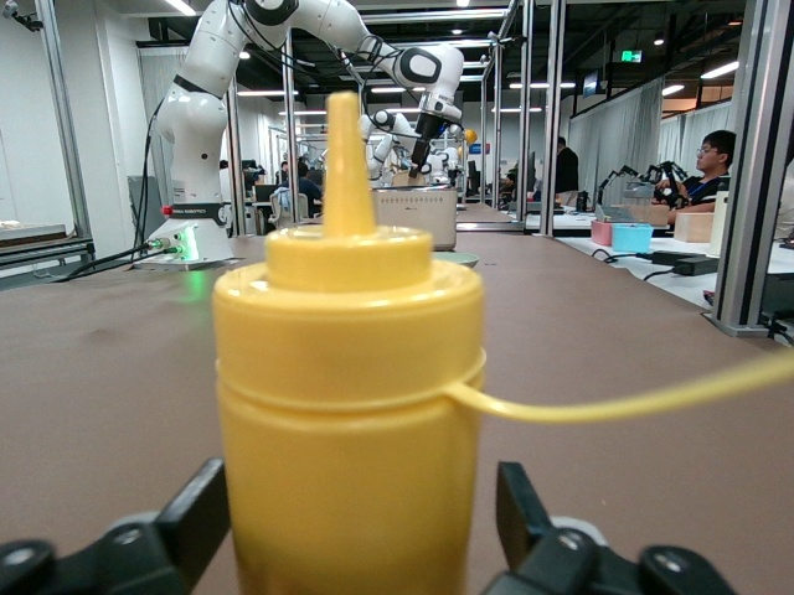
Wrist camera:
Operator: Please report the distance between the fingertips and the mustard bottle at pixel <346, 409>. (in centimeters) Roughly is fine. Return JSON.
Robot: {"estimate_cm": 9}
